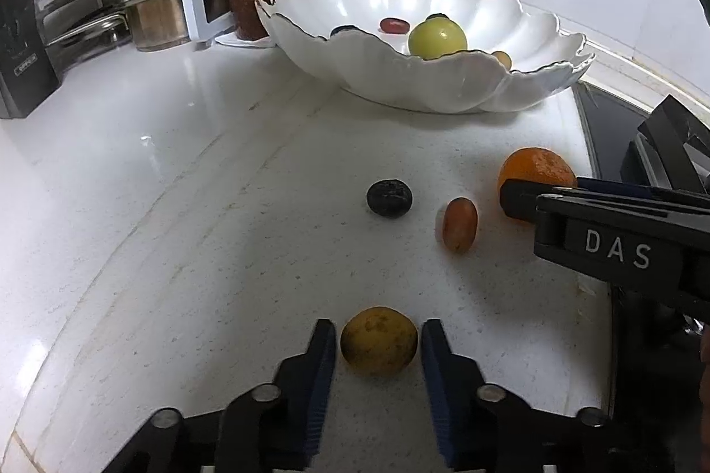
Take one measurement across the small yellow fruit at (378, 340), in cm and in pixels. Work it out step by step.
Real size ≈ 2.5 cm
Edge pixels: (378, 307), (378, 377)
Apparent size = 377 - 307 = 70 px
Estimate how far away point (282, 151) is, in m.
0.205
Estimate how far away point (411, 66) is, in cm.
16.9
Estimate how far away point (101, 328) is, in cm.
12.5
